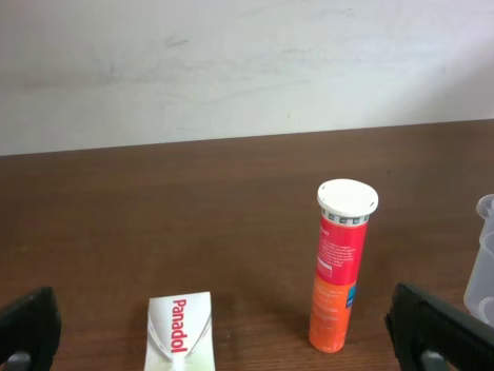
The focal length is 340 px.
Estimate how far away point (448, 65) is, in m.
0.586
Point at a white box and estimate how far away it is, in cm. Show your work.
Position in the image: (178, 313)
Edge pixels: (147, 331), (211, 331)
Size in the image = 211 − 147 = 64 px
Real size ≈ 4.7 cm
Distance from the camera = focal length × real size / size in the image = 340 × 4.7 / 64 = 25.0 cm
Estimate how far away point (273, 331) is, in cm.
27.8
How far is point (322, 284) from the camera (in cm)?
22.9
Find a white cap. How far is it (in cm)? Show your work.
Position in the image: (347, 197)
Edge pixels: (317, 198), (377, 198)
Size in the image = 377 − 317 = 60 px
Real size ≈ 3.5 cm
Distance from the camera = focal length × real size / size in the image = 340 × 3.5 / 60 = 19.8 cm
